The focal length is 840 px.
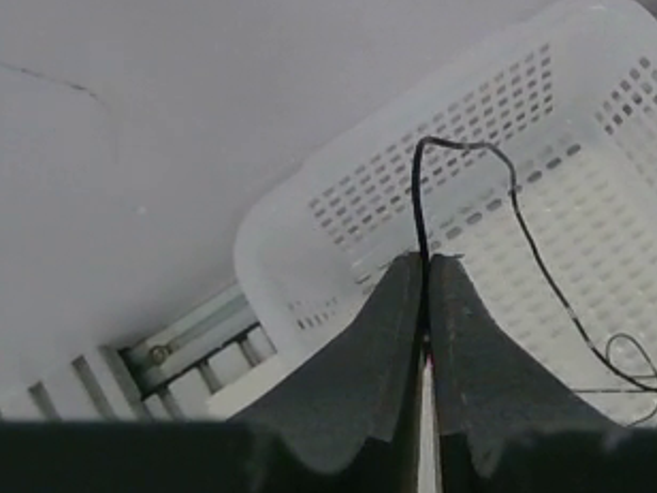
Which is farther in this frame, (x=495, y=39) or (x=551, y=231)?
(x=551, y=231)

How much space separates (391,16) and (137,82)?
0.385 feet

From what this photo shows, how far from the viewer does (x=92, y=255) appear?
0.425 meters

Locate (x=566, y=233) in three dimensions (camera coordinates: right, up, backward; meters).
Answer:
(0.147, 0.008, -0.521)

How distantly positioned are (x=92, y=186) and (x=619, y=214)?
0.324 m

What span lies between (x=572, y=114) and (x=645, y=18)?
0.318ft

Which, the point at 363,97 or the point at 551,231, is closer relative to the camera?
the point at 363,97

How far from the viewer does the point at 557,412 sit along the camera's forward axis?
7.8 centimetres

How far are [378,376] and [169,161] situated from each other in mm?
296

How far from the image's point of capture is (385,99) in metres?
0.446

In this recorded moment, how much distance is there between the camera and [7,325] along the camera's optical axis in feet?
1.477

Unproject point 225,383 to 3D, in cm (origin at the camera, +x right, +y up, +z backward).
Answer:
(-7.0, -8.8, -55.8)

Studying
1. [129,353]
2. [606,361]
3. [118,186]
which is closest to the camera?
[118,186]

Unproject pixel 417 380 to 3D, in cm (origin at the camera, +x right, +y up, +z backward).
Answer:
(0.9, -1.5, -9.6)

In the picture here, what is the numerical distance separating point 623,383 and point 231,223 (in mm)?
255

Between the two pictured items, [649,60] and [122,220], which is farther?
[649,60]

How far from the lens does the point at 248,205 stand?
0.476 meters

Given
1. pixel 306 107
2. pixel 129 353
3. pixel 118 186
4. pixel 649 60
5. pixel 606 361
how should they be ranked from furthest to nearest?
1. pixel 129 353
2. pixel 606 361
3. pixel 649 60
4. pixel 306 107
5. pixel 118 186

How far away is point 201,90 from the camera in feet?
1.091

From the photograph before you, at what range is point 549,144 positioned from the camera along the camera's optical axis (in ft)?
1.745

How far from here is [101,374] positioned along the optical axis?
0.566m

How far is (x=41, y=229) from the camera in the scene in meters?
0.367

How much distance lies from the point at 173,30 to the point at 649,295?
35.0 cm
